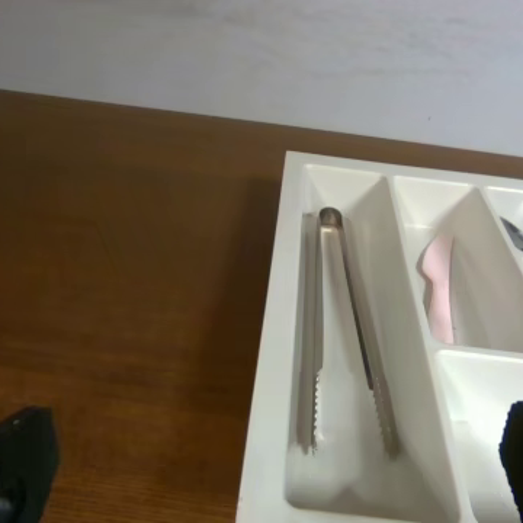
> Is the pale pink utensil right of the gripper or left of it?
right
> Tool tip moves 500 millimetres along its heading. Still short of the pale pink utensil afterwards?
No.
